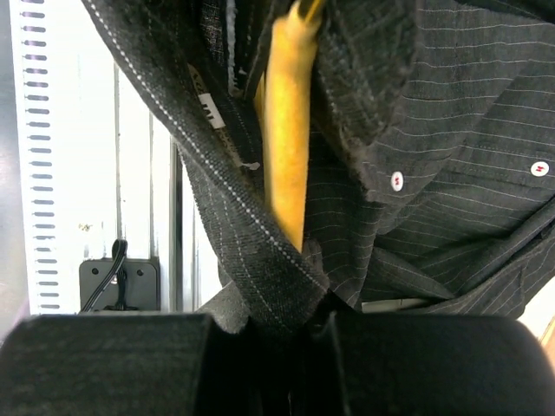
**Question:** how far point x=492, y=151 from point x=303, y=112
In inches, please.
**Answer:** 9.7 inches

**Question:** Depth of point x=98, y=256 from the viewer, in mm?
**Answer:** 312 millimeters

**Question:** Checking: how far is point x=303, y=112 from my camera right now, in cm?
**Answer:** 8.2 centimeters

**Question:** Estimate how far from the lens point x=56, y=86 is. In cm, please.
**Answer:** 28.7 centimeters

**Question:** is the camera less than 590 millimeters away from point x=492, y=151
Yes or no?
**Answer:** yes

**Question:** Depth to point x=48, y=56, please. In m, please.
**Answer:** 0.283 meters

